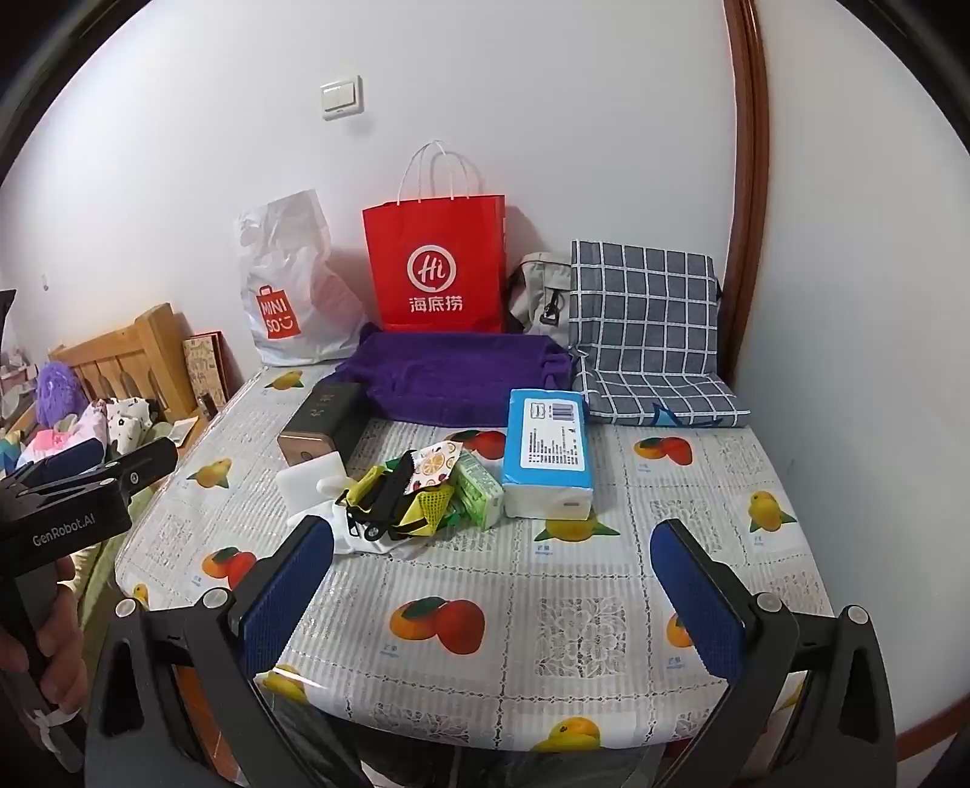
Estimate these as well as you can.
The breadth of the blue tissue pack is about 8.6 centimetres.
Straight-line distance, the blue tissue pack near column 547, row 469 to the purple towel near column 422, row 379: 30.8 centimetres.
